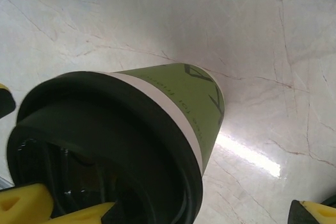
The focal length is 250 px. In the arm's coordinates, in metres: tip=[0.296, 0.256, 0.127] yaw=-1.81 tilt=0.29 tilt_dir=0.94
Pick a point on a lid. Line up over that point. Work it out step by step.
Lid: pixel (95, 152)
Where the gripper would land: (244, 115)
Gap right in the image ≈ -0.032 m
Gap up in the image ≈ 0.028 m (as if seen from straight overhead; perspective puts the point's pixel below the landing spot)
Image right, in the arm's axes = (cos(yaw), sin(yaw)) = (cos(-1.81), sin(-1.81)) = (-0.237, -0.972)
Image up, in the arm's axes = (-sin(yaw), cos(yaw)) = (0.972, -0.237)
Move = gap right × image right + gap up × image up = -0.032 × (-0.237, -0.972) + 0.028 × (0.972, -0.237) = (0.035, 0.024) m
Goal = tip + move = (0.296, 0.256) + (0.035, 0.024) = (0.331, 0.280) m
Distance to move = √(0.035² + 0.024²) = 0.042 m
Lined up before moving (within 0.02 m)? 0.042 ≥ 0.02, so no
